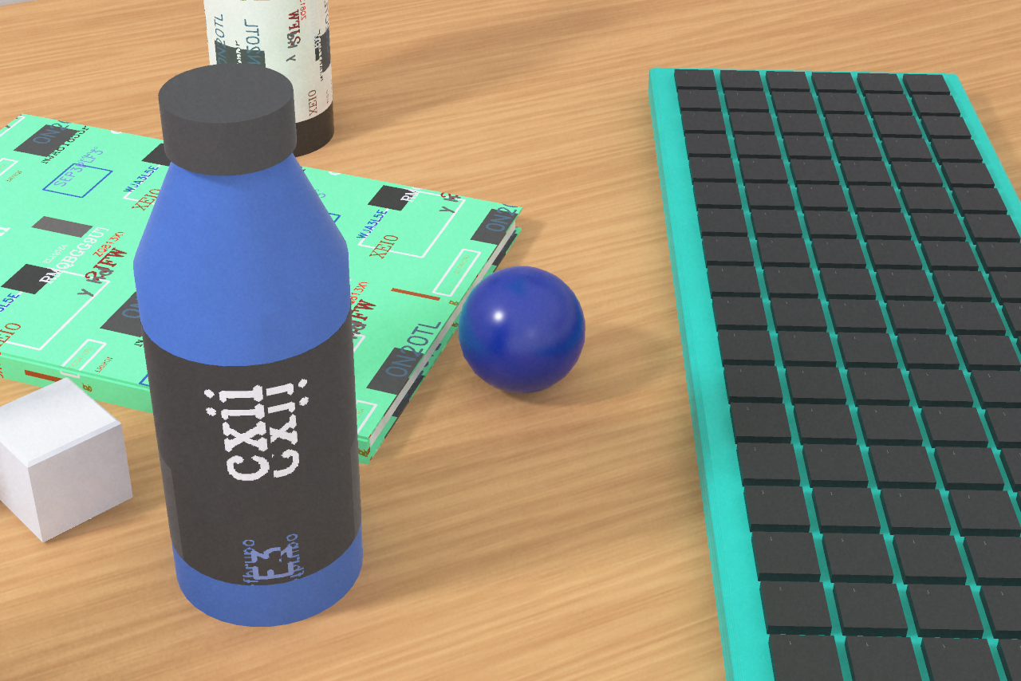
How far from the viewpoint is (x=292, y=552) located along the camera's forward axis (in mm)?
405

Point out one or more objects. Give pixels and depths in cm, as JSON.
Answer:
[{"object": "bottle", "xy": [250, 356], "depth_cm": 36.7}, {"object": "cube", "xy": [61, 459], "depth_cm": 43.2}]

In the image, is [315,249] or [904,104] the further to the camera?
[904,104]

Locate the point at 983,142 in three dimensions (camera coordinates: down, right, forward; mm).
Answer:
(-77, 184, 617)

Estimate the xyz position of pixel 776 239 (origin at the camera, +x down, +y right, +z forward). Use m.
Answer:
(-0.035, 0.092, 0.549)

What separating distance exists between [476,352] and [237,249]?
139 millimetres

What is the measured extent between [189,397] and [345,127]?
289mm

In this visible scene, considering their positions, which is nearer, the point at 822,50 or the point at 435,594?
the point at 435,594

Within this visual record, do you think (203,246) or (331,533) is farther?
(331,533)

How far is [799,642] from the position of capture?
1.289ft

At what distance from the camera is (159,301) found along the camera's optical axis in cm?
36.5

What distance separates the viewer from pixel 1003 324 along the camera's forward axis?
0.514m

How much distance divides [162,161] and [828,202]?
0.816 feet

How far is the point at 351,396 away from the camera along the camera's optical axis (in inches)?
15.75

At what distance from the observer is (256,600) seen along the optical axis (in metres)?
0.412

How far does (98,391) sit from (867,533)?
0.775 ft

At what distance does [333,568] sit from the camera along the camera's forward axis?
0.418 m

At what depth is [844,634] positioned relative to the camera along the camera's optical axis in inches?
15.70
